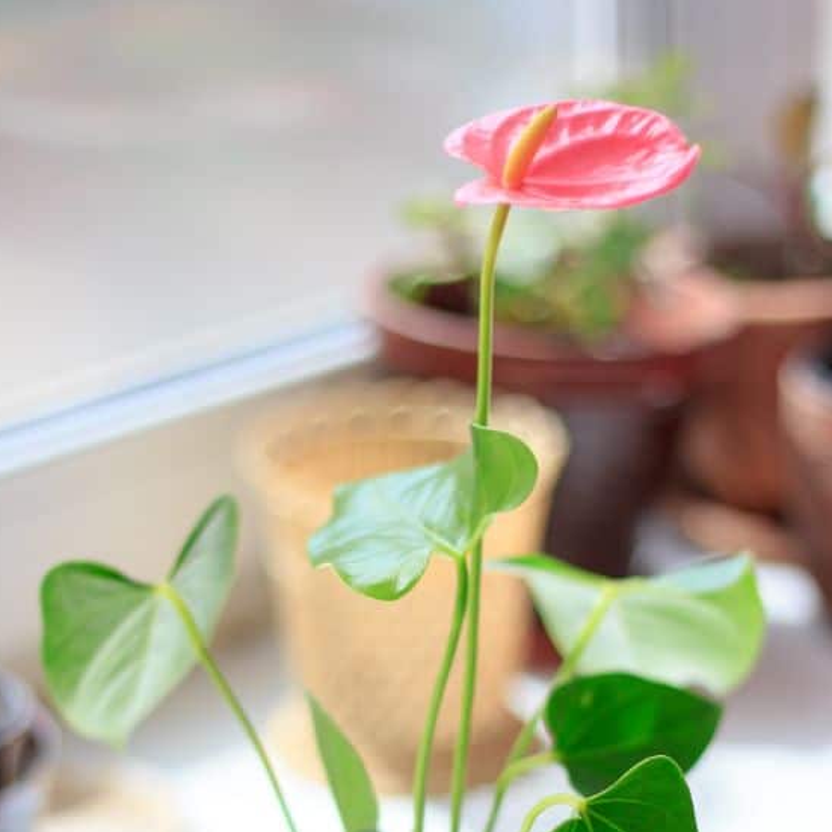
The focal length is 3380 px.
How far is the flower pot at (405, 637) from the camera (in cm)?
135.9
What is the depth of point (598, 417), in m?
1.457
